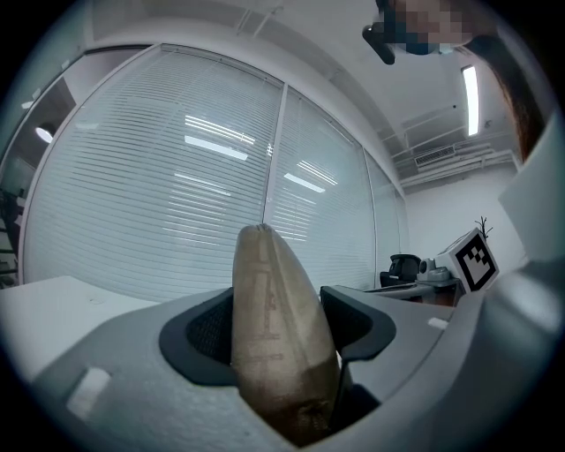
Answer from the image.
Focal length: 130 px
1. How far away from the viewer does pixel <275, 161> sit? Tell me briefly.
Pixel <275, 161> sits about 23.4 inches away.
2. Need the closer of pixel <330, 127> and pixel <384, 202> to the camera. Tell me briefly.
I'd say pixel <330, 127>.
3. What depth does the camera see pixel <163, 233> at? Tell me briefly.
Roughly 12.8 inches from the viewpoint.
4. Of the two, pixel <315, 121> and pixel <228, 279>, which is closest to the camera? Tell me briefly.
The closer one is pixel <228, 279>.
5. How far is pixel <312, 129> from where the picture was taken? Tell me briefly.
32.1 inches from the camera.
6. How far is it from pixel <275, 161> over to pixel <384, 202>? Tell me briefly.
roughly 56.6 inches
